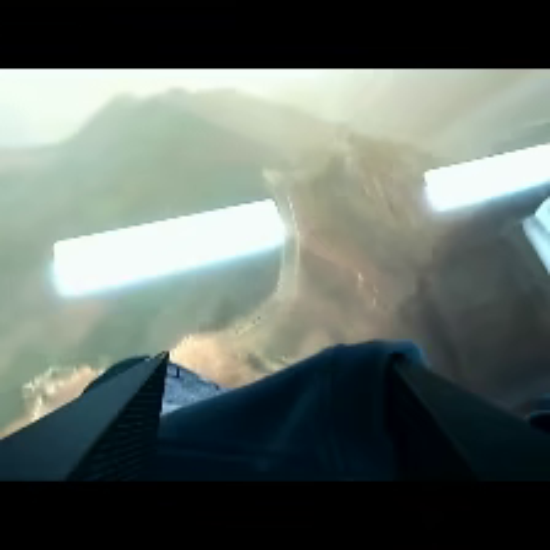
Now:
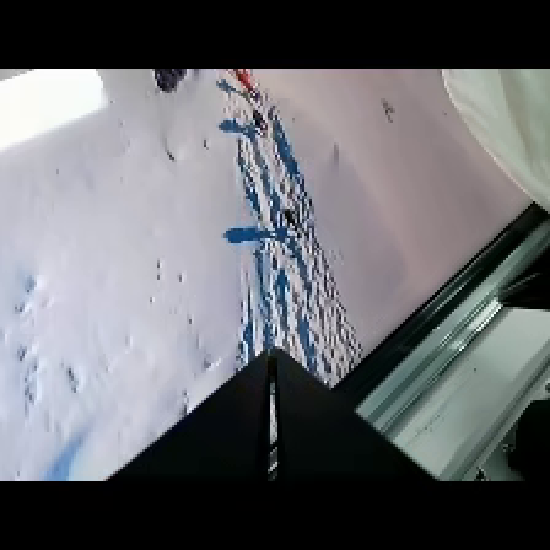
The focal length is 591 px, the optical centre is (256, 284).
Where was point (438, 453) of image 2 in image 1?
out of view
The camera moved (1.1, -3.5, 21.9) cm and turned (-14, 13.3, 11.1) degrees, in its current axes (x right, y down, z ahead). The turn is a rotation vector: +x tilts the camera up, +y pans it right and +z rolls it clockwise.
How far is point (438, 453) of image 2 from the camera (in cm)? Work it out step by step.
Same point in image 1: out of view, so can't triangulate
Depth by eye ≈ 52.3 cm
